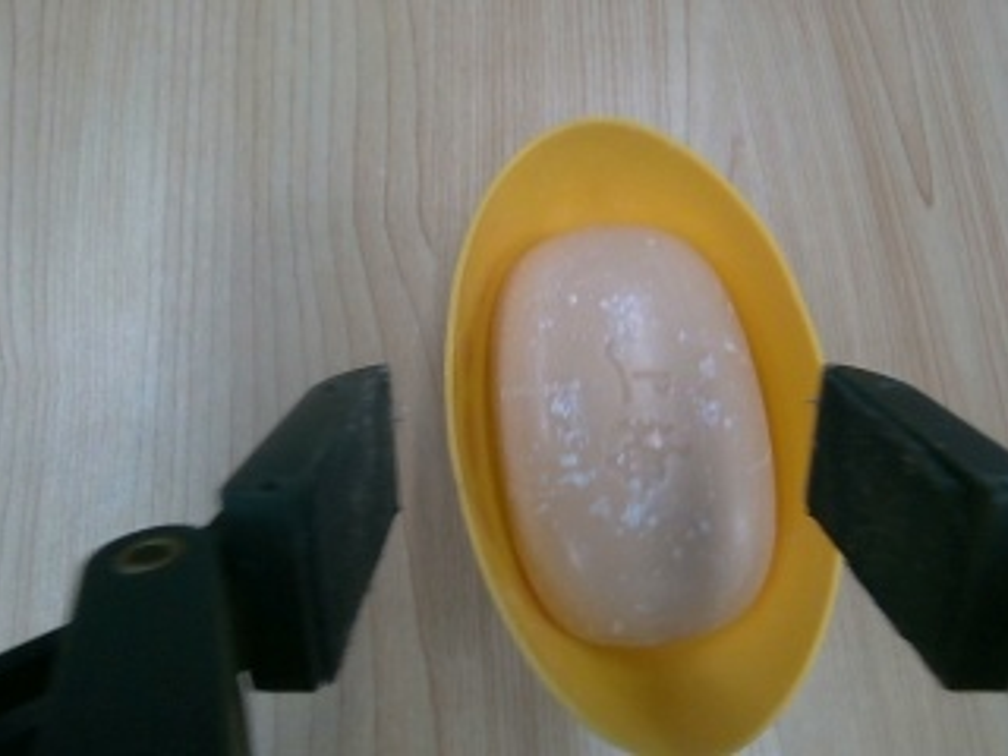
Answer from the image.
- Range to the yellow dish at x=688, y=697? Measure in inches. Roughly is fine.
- 5 inches
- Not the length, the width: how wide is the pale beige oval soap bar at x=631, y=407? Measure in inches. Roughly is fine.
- 2 inches
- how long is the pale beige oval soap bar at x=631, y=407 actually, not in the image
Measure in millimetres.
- 88 millimetres
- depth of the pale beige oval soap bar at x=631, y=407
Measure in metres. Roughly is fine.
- 0.14 metres
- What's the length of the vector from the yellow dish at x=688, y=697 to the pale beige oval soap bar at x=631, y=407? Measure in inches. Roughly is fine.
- 2 inches
